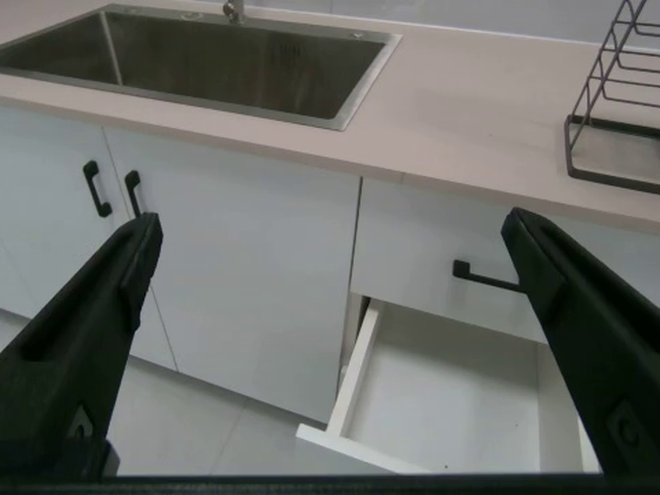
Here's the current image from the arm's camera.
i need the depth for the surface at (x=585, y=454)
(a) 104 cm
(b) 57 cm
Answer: b
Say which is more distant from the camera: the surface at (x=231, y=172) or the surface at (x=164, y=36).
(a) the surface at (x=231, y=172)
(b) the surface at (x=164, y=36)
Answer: b
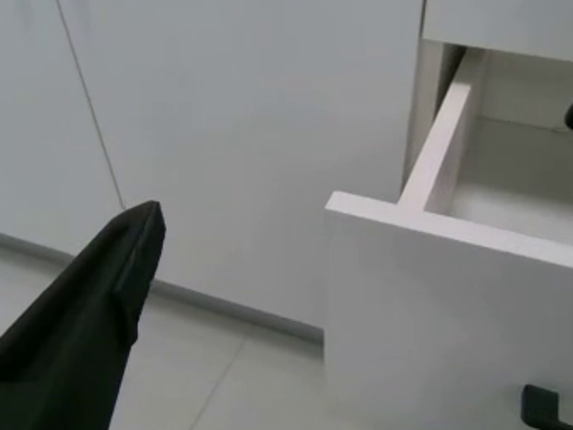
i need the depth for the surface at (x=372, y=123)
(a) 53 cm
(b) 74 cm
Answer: a
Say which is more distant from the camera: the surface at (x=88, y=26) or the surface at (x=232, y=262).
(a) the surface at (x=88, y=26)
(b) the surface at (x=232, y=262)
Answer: b
